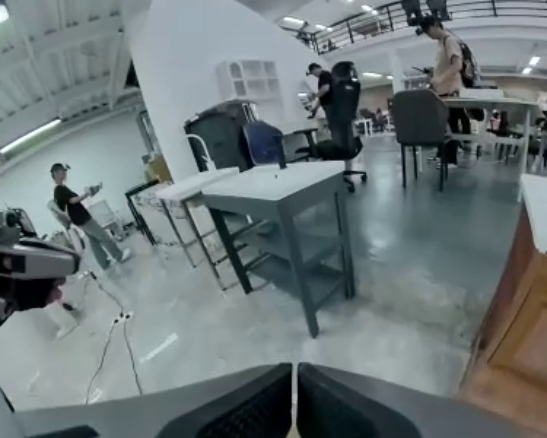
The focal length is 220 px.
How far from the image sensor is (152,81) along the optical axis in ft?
6.805

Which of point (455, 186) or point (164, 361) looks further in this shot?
point (455, 186)

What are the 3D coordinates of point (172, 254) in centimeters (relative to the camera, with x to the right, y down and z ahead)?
(-121.8, 40.0, 254.8)

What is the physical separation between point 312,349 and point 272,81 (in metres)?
3.974

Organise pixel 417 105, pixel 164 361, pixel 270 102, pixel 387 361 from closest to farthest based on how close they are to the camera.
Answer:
pixel 387 361
pixel 164 361
pixel 417 105
pixel 270 102

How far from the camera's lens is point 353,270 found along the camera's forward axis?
3.711ft

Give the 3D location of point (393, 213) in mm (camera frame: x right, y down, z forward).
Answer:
(812, -56, 1392)

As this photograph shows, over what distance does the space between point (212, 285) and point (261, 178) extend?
3.445 feet

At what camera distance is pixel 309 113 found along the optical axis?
4161 mm

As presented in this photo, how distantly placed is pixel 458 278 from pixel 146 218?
2779mm

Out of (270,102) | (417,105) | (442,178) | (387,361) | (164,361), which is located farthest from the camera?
(270,102)

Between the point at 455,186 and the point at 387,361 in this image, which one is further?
the point at 455,186

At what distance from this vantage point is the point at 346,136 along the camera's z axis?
1853 mm

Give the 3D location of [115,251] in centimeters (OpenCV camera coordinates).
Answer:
(-233.4, 40.2, 292.4)

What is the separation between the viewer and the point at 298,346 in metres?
0.994

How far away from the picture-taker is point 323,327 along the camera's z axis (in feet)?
3.464

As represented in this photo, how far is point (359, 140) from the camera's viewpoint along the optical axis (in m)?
1.944

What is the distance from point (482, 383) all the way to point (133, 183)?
6015 millimetres

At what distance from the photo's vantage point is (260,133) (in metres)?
2.097

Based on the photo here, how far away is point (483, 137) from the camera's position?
132.9 cm

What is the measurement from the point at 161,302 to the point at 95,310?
94.8 cm

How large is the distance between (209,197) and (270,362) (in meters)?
0.921

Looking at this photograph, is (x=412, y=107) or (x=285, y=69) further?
(x=285, y=69)
